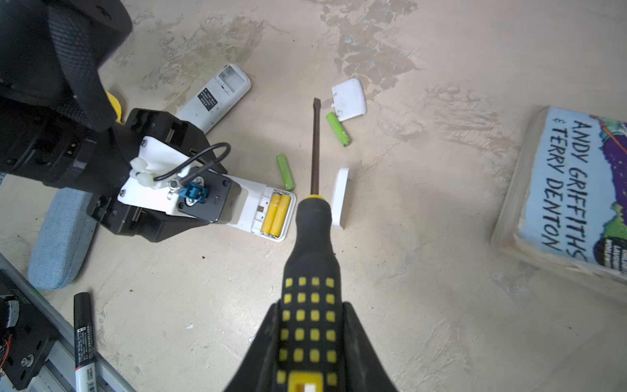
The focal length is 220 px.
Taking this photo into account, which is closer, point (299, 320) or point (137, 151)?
point (299, 320)

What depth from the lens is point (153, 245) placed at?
0.952 ft

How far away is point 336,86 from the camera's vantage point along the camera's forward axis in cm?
27.5

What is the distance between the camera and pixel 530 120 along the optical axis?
21.2cm

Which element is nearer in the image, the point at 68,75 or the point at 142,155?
the point at 68,75

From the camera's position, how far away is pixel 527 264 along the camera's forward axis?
185mm

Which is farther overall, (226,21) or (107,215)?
(226,21)

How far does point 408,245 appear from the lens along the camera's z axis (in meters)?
0.21

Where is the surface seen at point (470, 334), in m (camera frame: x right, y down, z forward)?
(0.133, 0.110, 0.183)

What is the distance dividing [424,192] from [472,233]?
0.05 m

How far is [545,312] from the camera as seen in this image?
0.17 m

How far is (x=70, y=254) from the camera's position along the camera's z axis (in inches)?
11.55

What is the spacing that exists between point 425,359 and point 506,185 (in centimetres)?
16.3

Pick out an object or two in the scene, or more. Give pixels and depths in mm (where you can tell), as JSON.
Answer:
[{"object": "black-and-yellow screwdriver", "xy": [312, 257]}, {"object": "book", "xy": [570, 190], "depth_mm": 167}, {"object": "remote", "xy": [252, 210], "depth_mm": 255}]

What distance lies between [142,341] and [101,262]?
126 millimetres

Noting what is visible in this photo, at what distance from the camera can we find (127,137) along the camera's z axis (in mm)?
175

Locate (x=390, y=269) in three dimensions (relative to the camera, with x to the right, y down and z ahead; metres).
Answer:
(0.076, 0.068, 0.211)

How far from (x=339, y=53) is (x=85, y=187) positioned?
29.4 centimetres
